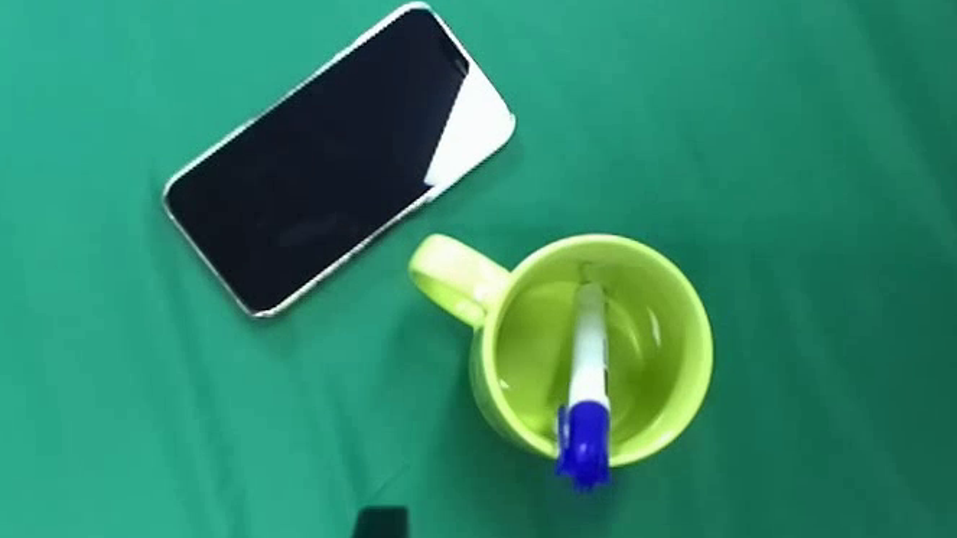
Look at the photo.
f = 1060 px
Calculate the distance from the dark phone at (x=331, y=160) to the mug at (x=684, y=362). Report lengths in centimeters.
It's about 18.2 centimeters.
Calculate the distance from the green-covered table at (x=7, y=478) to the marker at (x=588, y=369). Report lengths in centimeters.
It's about 25.5 centimeters.
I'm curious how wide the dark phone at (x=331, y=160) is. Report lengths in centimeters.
Just about 7.3 centimeters.
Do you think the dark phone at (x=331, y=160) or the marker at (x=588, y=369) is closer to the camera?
The marker is closer to the camera.
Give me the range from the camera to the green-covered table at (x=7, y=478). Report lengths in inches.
18.0 inches or so.
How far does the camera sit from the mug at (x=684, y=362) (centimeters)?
It's roughly 40.9 centimeters from the lens.
